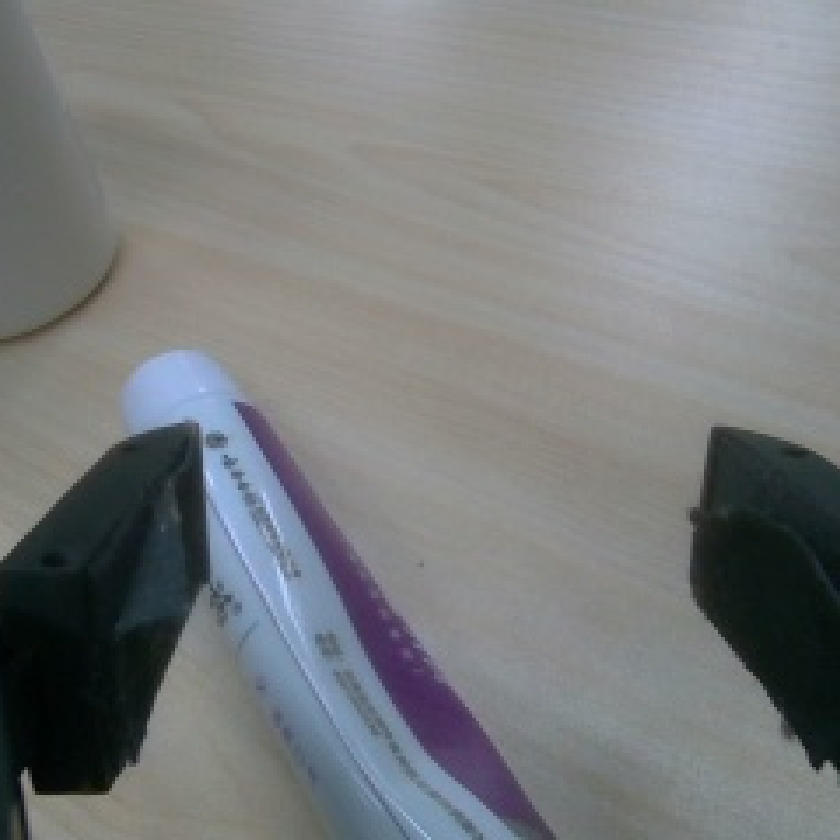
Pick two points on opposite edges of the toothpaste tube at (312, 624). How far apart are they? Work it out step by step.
Real size ≈ 2.7 cm
Endpoints: (244, 670), (372, 585)
Size in the image = sqrt((372 - 244)^2 + (670 - 585)^2) = 154 px
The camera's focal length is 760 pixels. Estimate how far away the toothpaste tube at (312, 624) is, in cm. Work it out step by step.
Depth = focal length * real size / size in the image = 760 * 2.7 / 154 = 13.3 cm
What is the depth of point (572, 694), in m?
0.145
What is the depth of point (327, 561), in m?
0.138
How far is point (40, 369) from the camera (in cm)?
21.7
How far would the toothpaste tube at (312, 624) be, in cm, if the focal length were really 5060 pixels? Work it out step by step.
Depth = focal length * real size / size in the image = 5060 * 2.7 / 154 = 88.7 cm
